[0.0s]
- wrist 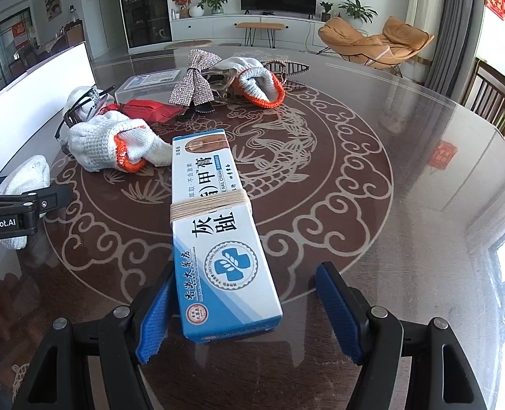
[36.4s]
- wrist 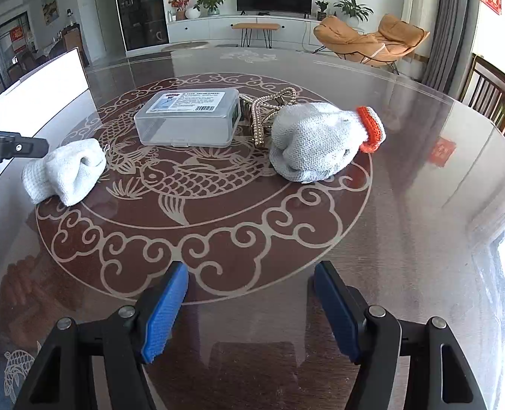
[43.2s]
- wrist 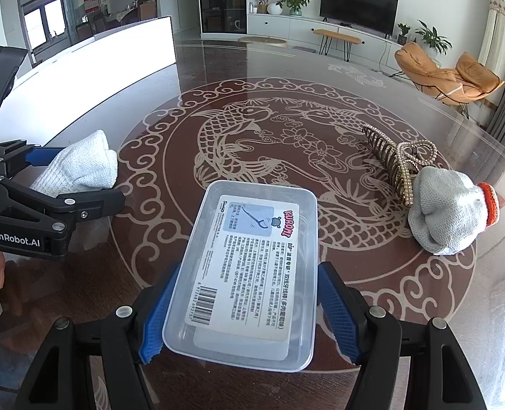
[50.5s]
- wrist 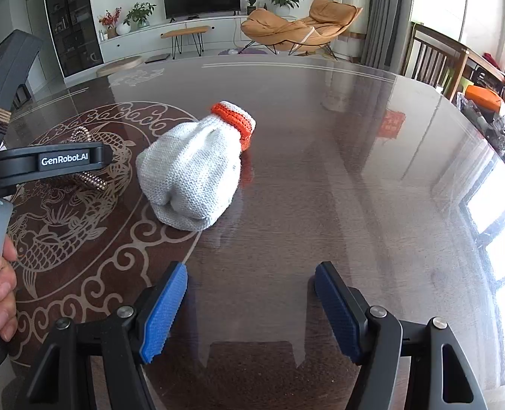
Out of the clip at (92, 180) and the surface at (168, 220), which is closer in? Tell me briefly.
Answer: The surface at (168, 220) is closest.
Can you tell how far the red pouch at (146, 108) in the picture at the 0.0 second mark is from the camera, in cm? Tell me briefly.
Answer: That's 19.1 centimetres.
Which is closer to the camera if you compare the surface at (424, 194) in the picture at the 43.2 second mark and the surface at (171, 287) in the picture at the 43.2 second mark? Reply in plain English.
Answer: Looks like the surface at (171, 287) in the picture at the 43.2 second mark.
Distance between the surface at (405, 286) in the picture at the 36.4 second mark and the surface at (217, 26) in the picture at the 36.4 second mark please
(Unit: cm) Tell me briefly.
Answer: I get 306.3 centimetres.
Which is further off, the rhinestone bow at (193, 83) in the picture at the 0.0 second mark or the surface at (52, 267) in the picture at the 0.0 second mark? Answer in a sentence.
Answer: That's the rhinestone bow at (193, 83) in the picture at the 0.0 second mark.
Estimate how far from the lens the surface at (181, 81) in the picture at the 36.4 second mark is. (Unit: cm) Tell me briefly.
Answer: Approximately 30.8 centimetres.
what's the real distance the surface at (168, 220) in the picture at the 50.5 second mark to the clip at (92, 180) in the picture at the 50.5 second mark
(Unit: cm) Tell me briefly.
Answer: Close to 9.1 centimetres.
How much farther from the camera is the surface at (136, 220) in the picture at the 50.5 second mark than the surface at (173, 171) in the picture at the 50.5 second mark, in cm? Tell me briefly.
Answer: 2.8 centimetres more distance.
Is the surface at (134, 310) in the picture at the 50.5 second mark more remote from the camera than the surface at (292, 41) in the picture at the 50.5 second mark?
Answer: nope
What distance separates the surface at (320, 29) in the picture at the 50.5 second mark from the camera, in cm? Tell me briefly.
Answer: 133.0 centimetres from the camera.
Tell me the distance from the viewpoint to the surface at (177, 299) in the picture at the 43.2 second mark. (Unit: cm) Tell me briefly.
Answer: About 8.4 centimetres from the camera.
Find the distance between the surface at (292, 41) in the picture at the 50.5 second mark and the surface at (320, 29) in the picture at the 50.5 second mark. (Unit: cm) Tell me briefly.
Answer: Roughly 34.1 centimetres.
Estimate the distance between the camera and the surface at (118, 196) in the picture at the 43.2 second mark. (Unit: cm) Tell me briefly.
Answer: Close to 14.1 centimetres.
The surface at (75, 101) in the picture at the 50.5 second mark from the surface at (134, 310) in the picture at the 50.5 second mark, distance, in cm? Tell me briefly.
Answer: Looks like 44.1 centimetres.
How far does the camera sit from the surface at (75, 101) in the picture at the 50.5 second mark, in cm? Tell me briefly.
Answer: 30.8 centimetres from the camera.
